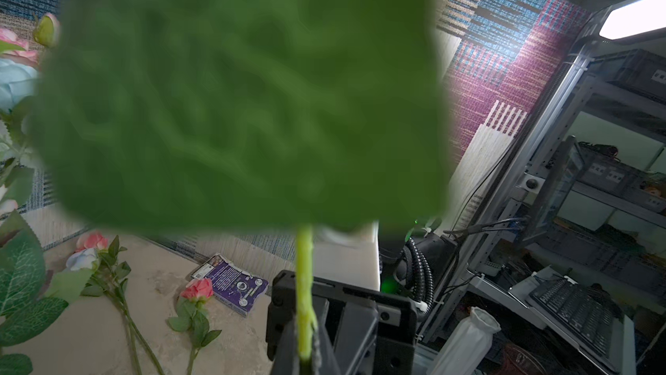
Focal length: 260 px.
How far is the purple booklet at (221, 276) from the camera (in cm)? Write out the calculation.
Physical size ≈ 18.8 cm
Opposite edges: (202, 264), (255, 298)
Apparent size = √((255 - 202)² + (298 - 264)²) = 63 px
Distance from the camera = focal length · physical size / apparent size = 260 · 18.8 / 63 = 77.6 cm
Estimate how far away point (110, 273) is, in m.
0.656
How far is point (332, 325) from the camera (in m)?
0.173
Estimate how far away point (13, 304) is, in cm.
18.4
